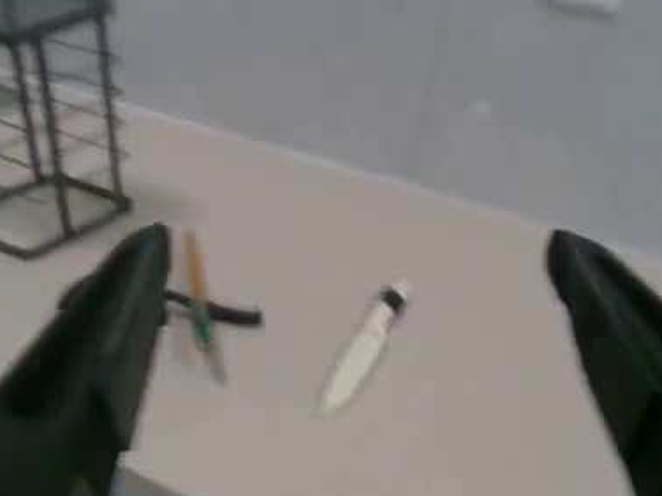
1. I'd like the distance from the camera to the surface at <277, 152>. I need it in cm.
86.2 centimeters
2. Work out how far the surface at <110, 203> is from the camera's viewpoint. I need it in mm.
613 millimeters
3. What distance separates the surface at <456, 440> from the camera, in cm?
40.4 centimeters
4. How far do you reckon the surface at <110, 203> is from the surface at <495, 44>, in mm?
494 millimeters
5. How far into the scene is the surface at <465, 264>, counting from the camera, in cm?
66.6 centimeters
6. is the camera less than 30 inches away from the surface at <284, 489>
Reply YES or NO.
YES
